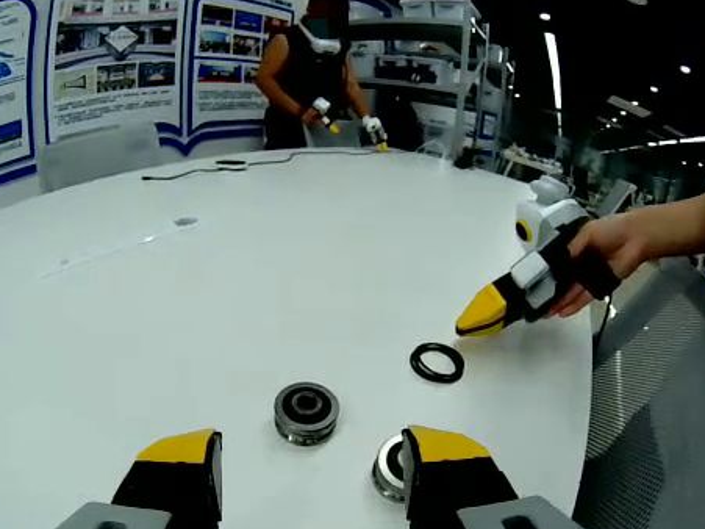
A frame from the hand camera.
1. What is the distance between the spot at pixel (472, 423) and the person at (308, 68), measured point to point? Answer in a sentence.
The vector from the spot at pixel (472, 423) to the person at (308, 68) has a length of 157.9 centimetres.
